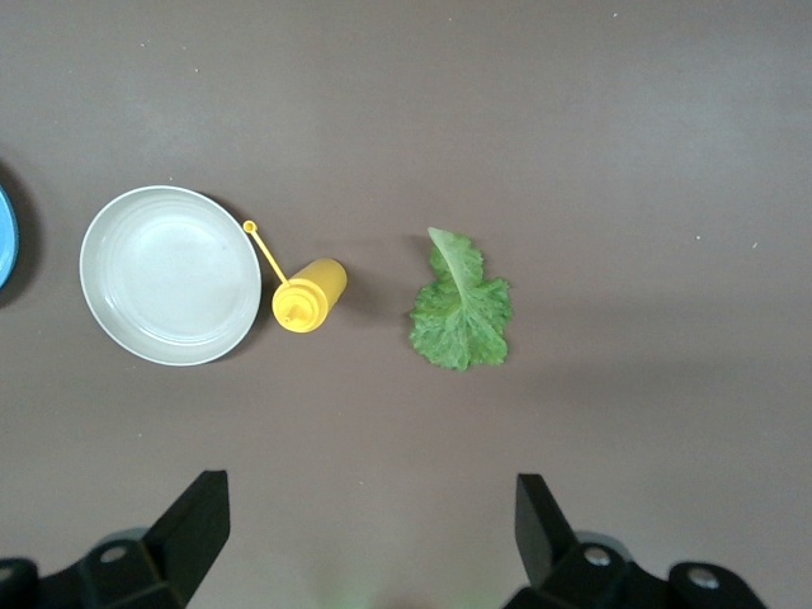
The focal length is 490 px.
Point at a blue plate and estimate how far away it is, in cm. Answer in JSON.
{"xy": [4, 239], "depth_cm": 53.1}
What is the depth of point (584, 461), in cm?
59.7
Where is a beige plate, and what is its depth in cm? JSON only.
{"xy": [170, 277], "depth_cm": 55.0}
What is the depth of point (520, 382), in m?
0.576
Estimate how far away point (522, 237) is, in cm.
54.1
